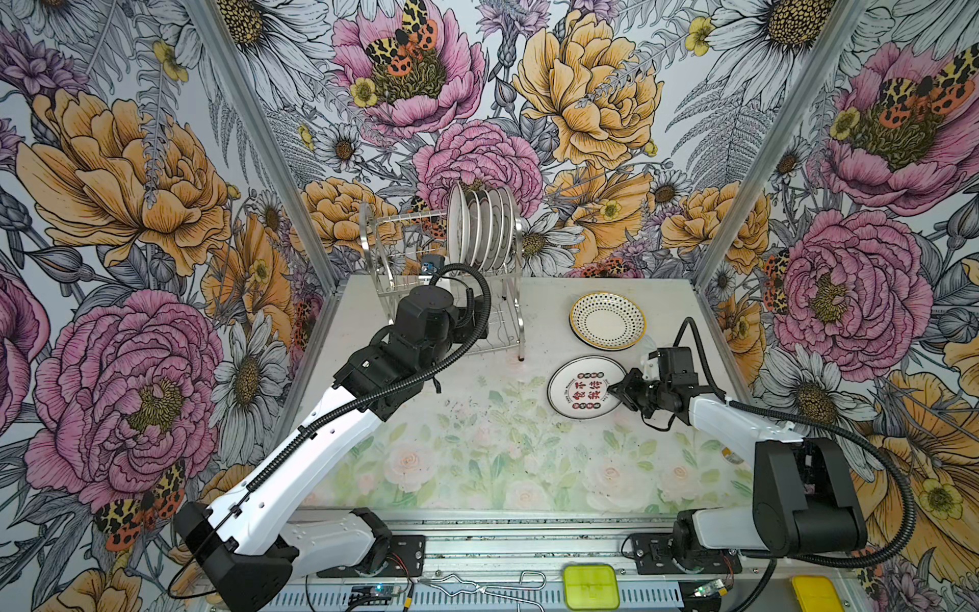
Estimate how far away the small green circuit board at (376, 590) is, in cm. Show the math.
Actual span ≈ 10.3 cm
Edge pixels: (349, 590), (402, 590)
Span in the image = 402 - 349 = 53 px
Focal length ≈ 390 px
Depth = focal length × actual span / span in the image = 390 × 10.3 / 53 = 75.8 cm
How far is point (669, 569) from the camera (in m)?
0.735
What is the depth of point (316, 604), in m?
0.710
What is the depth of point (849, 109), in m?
0.747
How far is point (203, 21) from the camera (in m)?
0.719
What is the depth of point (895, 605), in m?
0.667
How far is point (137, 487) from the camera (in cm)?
60.6
